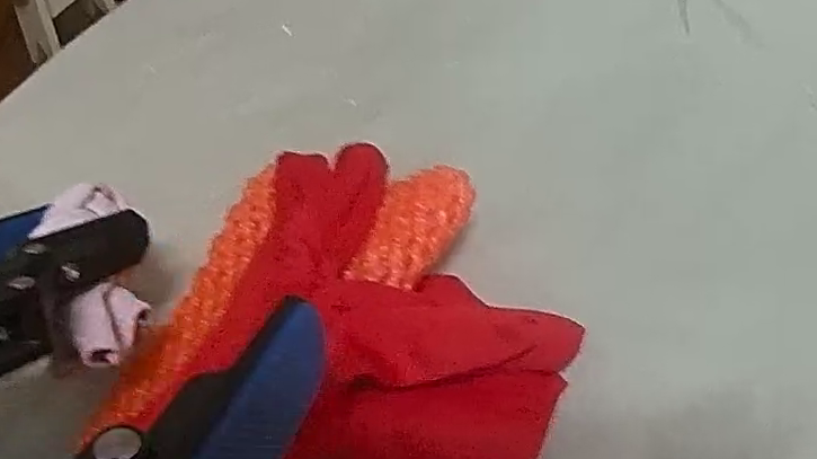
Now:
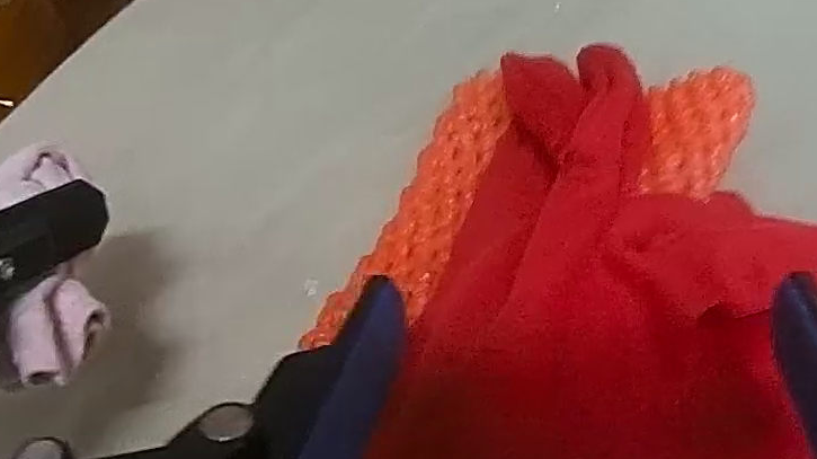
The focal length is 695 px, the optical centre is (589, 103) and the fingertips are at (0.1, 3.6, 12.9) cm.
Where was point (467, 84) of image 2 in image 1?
[256, 178]
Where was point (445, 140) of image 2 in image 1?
[233, 228]
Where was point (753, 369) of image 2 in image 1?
[410, 427]
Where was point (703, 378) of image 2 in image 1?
[372, 438]
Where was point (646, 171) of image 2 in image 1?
[355, 261]
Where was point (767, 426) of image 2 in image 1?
out of view
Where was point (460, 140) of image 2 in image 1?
[243, 228]
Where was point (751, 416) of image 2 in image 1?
out of view
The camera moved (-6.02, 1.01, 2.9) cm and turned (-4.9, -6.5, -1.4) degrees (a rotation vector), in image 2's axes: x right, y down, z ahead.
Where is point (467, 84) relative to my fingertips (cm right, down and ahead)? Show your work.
Same point in image 1: (256, 178)
Lens distortion: too large to triangulate
Depth by eye ≈ 23.4 cm
Right of the camera = (x − centre x) × depth ÷ focal length = (467 − 589) × 23.4 ÷ 695 = -4.1 cm
Down from the camera = (y − centre y) × depth ÷ focal length = (84 − 103) × 23.4 ÷ 695 = -0.6 cm
Offset = (right, down, depth) − fingertips = (-4.1, -0.6, 23.4) − (0.1, 3.6, 12.9) = (-4.2, -4.2, 10.5) cm
If I closed now, would that point be between the fingertips? no
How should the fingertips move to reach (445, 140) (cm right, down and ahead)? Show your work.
Same point in image 1: (233, 228)
Lens distortion: too large to triangulate
Depth by eye ≈ 21.7 cm
Right of the camera = (x − centre x) × depth ÷ focal length = (445 − 589) × 21.7 ÷ 695 = -4.5 cm
Down from the camera = (y − centre y) × depth ÷ focal length = (140 − 103) × 21.7 ÷ 695 = 1.2 cm
Offset = (right, down, depth) − fingertips = (-4.5, 1.2, 21.7) − (0.1, 3.6, 12.9) = (-4.6, -2.4, 8.8) cm
If I closed now, would that point be between the fingertips? no
